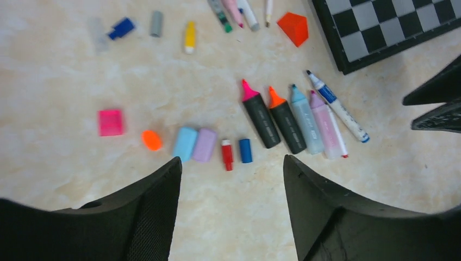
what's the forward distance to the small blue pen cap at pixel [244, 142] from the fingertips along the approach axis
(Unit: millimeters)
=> Around 106 mm
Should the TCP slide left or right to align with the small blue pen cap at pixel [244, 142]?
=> Right
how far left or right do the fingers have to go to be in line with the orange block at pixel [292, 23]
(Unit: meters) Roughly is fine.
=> Right by 0.08 m
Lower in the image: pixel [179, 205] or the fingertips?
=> Pixel [179, 205]
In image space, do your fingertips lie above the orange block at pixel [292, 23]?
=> No
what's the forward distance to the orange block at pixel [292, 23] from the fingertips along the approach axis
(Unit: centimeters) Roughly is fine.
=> Around 24 cm
